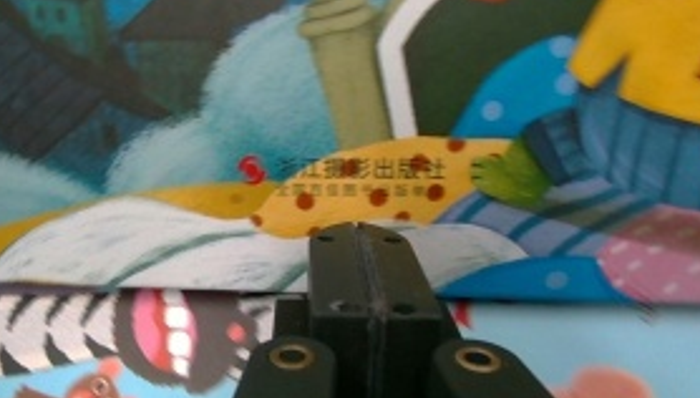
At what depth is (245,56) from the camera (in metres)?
0.107

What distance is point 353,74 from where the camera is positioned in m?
0.107

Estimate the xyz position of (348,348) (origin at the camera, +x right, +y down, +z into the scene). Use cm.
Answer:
(0.0, 1.9, 6.8)

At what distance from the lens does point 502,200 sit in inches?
4.37

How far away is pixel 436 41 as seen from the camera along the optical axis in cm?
10.5

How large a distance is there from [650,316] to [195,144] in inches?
3.80

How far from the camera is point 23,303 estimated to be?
113 millimetres

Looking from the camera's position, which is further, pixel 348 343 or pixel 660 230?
pixel 660 230

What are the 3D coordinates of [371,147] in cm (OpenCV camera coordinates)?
(0.4, -1.0, 11.0)

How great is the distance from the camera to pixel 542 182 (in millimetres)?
110

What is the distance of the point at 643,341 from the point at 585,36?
5.8 cm

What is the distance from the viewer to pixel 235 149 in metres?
0.111

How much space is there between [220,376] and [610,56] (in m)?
0.094

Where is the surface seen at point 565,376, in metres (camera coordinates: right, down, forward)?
(0.040, 0.033, 0.105)

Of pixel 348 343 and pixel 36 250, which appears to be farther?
pixel 36 250

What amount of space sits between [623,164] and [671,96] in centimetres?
1.4

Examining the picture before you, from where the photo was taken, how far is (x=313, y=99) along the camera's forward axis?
0.356 feet

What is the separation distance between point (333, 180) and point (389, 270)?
0.036m

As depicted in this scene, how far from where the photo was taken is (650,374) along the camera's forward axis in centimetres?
10.5

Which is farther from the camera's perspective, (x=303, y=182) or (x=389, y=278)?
(x=303, y=182)
